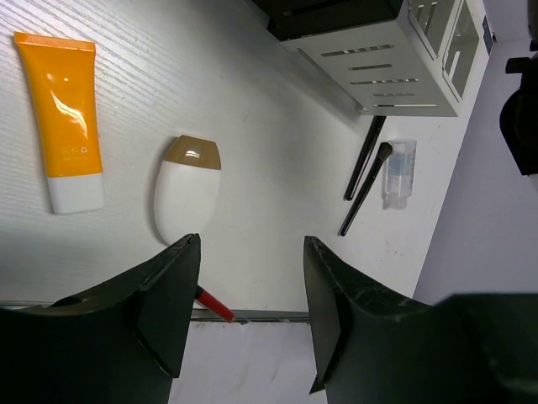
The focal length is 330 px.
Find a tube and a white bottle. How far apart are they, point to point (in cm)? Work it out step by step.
Tube: at (59, 65), depth ≈ 21.3 cm
White bottle: at (398, 172), depth ≈ 54.3 cm
Gap across the image ≈ 36.0 cm
Depth gap = 54.3 - 21.3 = 33.0 cm
Straight-line distance = √(gap across the image² + depth gap²) = √(36.0² + 33.0²) = 48.8 cm
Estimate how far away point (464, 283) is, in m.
0.764
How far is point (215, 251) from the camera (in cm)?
34.9
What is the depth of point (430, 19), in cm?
32.5
